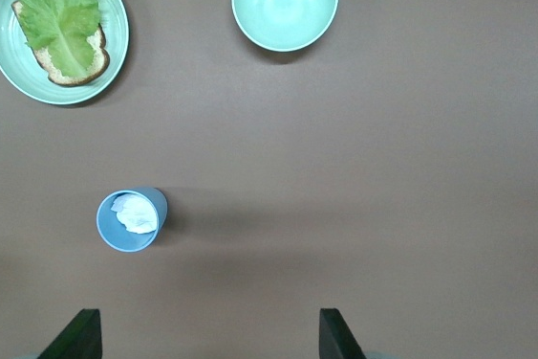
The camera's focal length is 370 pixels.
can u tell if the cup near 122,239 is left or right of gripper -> From what I can see, left.
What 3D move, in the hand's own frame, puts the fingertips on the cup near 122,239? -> Move the gripper 14.1 centimetres left, 5.2 centimetres down and 32.9 centimetres forward.
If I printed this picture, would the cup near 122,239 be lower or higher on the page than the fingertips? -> In the picture, the cup near 122,239 appears higher than the fingertips.
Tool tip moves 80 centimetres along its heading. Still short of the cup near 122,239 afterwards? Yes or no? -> No
